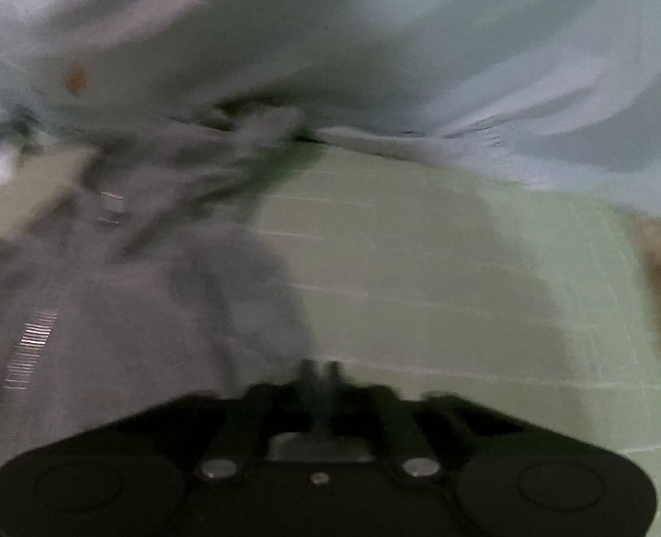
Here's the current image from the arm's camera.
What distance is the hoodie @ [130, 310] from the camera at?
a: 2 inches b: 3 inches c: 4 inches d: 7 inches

d

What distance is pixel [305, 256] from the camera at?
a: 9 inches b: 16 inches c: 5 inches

a

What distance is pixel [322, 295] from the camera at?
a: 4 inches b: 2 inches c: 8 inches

c

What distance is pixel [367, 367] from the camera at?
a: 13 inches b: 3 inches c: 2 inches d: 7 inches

d

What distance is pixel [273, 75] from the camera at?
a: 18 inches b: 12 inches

b

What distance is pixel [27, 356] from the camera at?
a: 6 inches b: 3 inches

a

